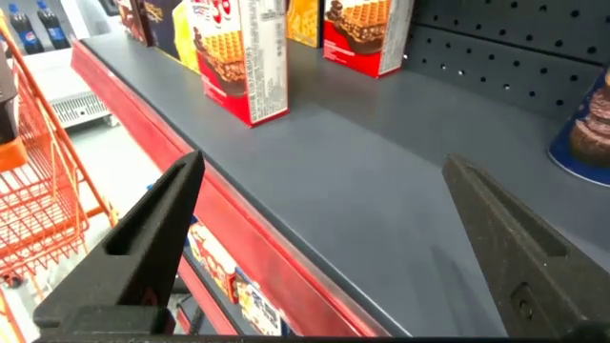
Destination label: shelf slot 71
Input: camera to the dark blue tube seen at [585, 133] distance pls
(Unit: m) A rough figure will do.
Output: The depth is 0.25 meters.
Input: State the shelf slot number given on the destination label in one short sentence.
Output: The destination is shelf slot 71.
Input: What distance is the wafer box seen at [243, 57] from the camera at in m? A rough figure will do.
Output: 0.25 meters, roughly.
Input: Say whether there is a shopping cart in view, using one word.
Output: Yes
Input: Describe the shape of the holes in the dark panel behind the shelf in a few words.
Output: Small and round
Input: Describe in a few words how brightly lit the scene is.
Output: Brightly and clearly lit
